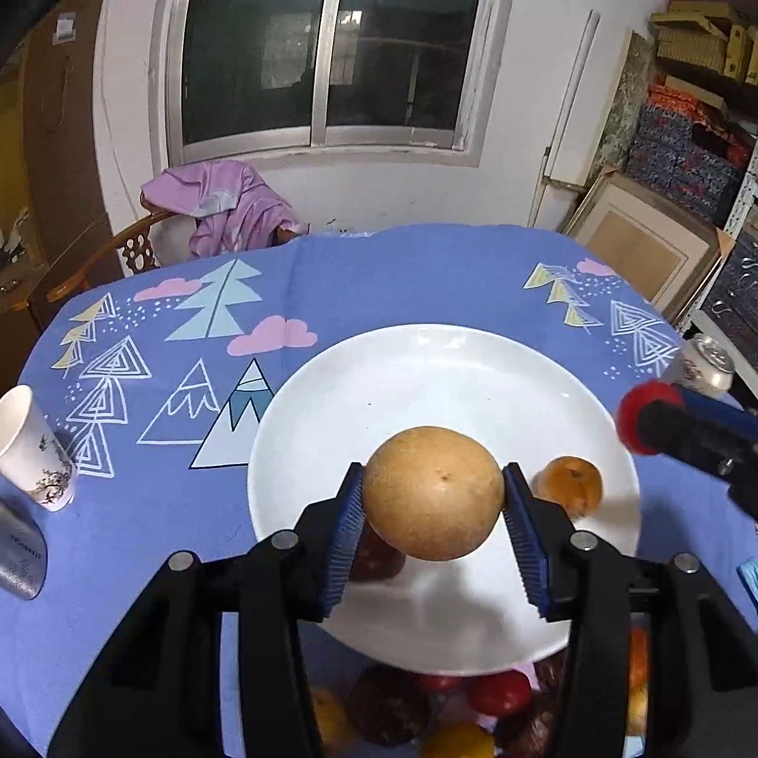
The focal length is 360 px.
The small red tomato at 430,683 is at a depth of 13.7 centimeters.
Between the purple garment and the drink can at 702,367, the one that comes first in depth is the drink can.
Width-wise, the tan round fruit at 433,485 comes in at 4.4 centimeters.
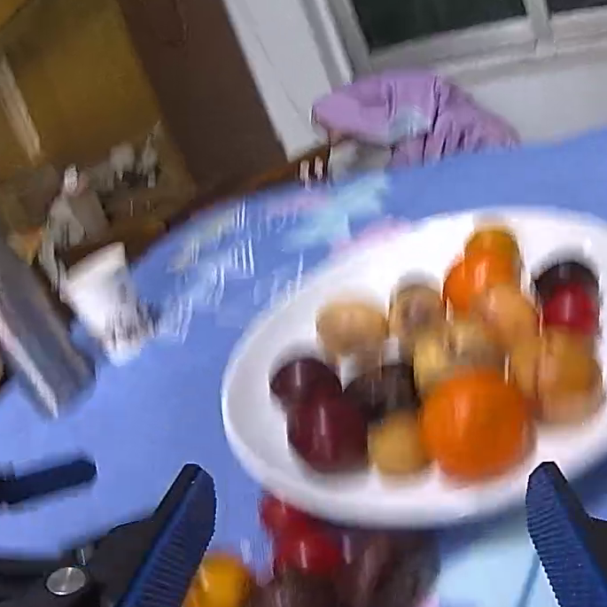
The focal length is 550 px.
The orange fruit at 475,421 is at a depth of 21.7 centimeters.
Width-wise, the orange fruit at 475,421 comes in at 4.6 centimeters.
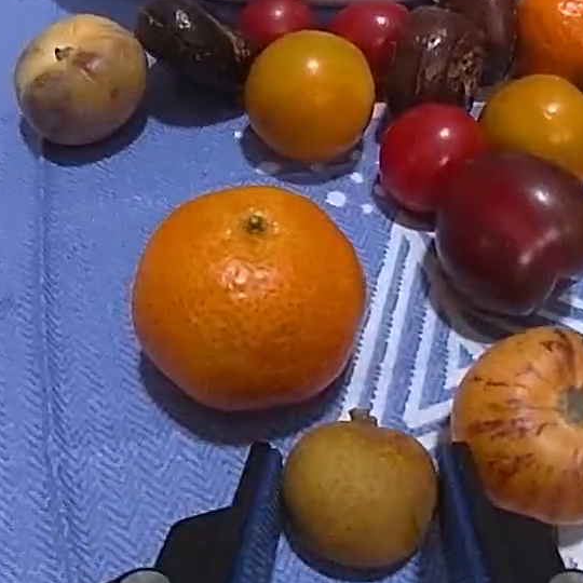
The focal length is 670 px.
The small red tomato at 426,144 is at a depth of 17.2 centimeters.
